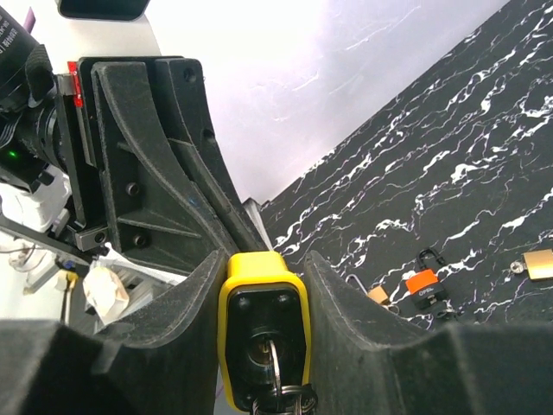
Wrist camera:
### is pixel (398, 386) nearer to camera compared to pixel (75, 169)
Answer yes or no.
yes

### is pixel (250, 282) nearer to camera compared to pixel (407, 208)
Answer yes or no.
yes

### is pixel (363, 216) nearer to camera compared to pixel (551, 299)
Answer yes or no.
no

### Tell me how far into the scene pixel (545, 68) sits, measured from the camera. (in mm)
622 mm

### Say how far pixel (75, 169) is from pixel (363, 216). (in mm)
565 mm

